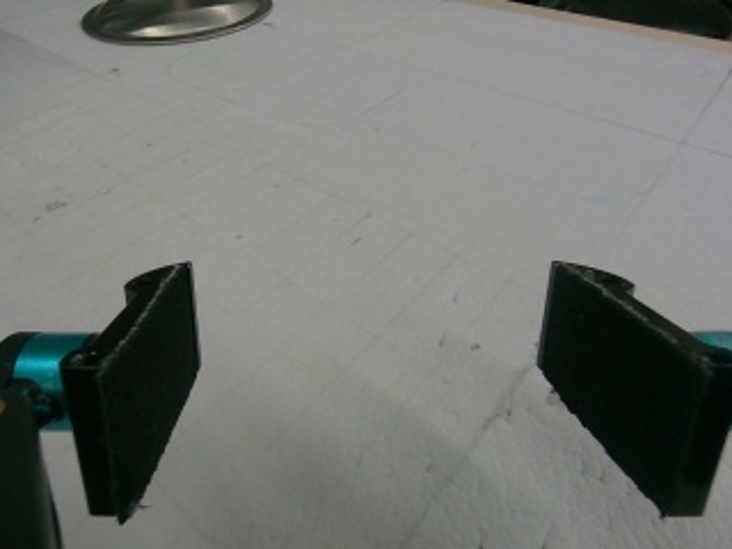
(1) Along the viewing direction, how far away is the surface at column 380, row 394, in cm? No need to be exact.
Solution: 14 cm.
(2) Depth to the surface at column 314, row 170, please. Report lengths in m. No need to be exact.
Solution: 0.22 m.
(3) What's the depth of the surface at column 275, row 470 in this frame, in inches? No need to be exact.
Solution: 5 in.
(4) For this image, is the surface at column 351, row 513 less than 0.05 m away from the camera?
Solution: No.
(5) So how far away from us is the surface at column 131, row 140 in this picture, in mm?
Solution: 235 mm.
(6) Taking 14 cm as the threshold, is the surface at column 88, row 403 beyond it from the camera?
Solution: No.
